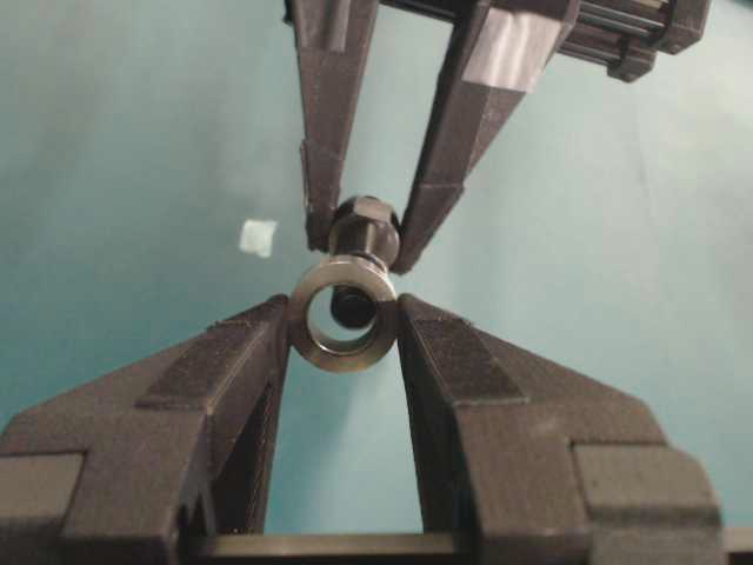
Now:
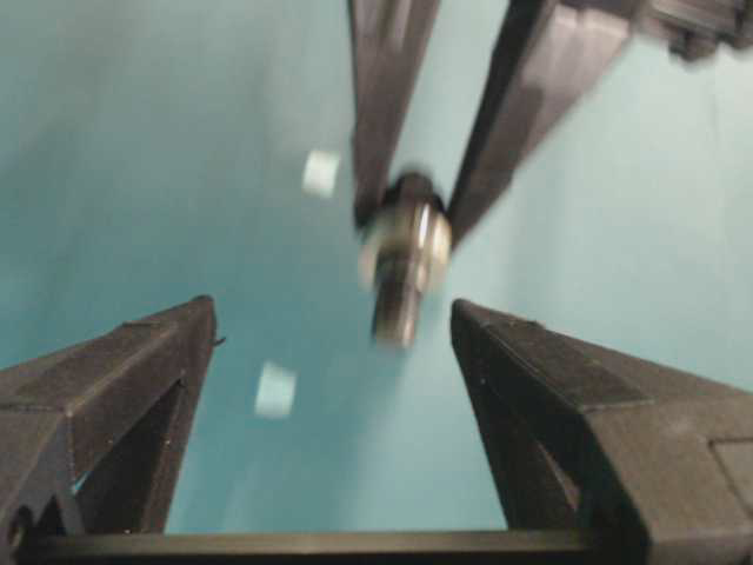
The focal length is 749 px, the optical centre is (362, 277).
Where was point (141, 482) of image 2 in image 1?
on the gripper
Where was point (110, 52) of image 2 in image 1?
[43, 104]
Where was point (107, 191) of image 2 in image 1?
[39, 242]
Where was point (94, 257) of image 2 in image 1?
[24, 310]
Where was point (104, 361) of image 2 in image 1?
on the gripper
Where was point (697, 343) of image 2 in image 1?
[664, 380]
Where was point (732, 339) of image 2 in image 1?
[699, 375]
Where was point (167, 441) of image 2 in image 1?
on the gripper
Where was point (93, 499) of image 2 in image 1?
on the gripper
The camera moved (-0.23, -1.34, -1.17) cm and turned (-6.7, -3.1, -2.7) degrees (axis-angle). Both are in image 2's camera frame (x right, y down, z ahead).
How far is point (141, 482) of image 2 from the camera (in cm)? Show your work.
Same point in image 1: it moves with the camera, so can't triangulate
Depth ≈ 12.1 cm
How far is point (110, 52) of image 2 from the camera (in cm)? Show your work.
Same point in image 1: (43, 104)
Lens distortion: small
Without the rotation = (43, 104) rotated by (6.7, 3.1, 2.7) degrees = (90, -1)
Shift in y = -1 − 52 = -53 px
Pixels from centre = -1 − 277 = -278 px
Depth = (focal length × move down − pixels from centre × move ahead) ÷ shift = (749 × (-1.34) − (-278) × (-1.17)) ÷ (-53) = (-1003.66 − 325.26) ÷ (-53) = -1328.92 ÷ (-53) = 25.1 cm
